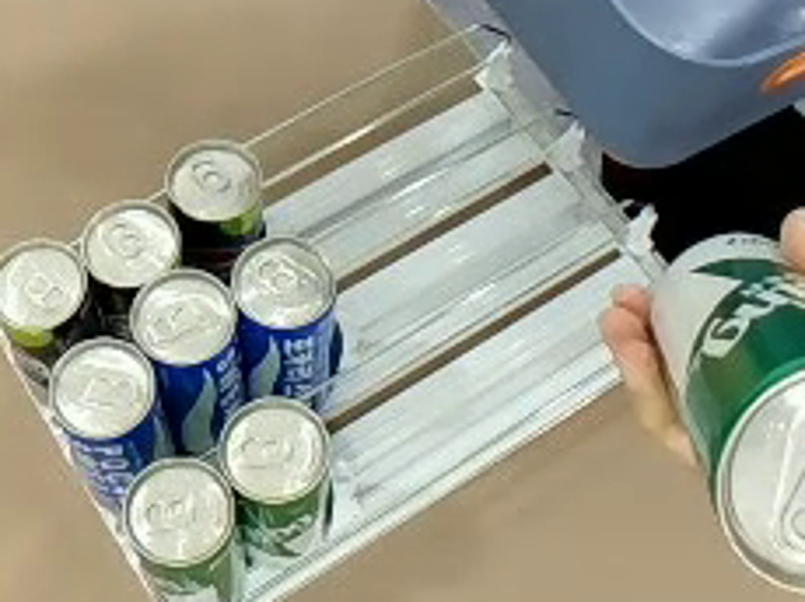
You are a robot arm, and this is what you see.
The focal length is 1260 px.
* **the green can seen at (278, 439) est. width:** 5 cm
